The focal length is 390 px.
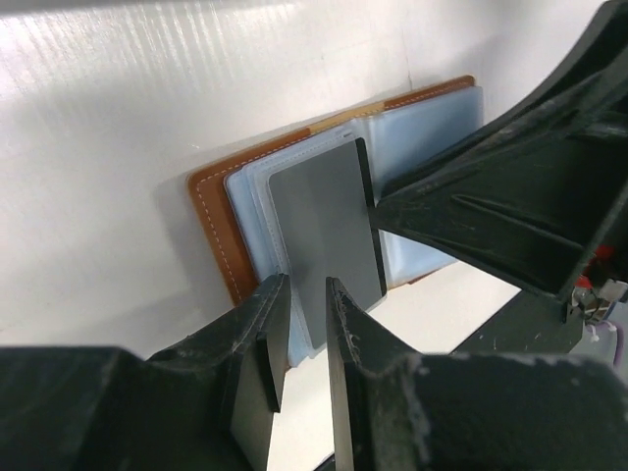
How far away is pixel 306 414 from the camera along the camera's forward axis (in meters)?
0.216

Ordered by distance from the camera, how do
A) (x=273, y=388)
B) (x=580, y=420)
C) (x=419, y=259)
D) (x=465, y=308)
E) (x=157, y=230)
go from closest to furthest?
(x=580, y=420), (x=273, y=388), (x=157, y=230), (x=419, y=259), (x=465, y=308)

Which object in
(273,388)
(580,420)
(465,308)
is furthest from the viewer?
(465,308)

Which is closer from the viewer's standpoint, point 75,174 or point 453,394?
point 453,394

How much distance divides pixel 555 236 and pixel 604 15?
0.293ft

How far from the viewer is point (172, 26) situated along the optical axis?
0.128m

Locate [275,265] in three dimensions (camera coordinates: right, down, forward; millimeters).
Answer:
(-18, 11, 163)

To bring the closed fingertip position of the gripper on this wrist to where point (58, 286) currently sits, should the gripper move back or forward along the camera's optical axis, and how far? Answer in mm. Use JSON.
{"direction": "back", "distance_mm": 19}

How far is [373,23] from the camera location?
0.171m

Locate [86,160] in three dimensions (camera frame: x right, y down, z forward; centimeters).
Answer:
(-7.6, -2.6, 12.5)

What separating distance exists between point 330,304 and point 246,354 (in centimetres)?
4.4

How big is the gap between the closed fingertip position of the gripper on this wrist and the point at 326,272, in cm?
3.0

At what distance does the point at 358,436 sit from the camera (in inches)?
2.20

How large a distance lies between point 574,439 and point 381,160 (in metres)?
0.161

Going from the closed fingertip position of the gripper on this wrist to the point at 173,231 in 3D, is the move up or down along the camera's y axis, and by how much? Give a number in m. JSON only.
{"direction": "up", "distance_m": 0.019}

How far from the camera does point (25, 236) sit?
0.398ft

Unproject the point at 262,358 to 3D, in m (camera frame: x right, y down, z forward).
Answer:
(-0.013, 0.028, 0.091)

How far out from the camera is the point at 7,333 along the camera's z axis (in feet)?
0.412

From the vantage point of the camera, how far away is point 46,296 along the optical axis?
12.9 cm

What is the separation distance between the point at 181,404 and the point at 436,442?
0.033m

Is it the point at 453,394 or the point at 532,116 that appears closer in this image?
the point at 453,394

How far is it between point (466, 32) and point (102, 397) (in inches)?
9.17

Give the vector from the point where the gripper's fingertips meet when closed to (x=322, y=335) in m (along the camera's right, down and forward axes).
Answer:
(0.007, 0.030, 0.037)

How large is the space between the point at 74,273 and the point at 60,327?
0.067ft

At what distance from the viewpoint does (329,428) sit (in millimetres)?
230

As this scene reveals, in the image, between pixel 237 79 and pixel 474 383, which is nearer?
pixel 474 383

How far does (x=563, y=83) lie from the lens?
0.150m
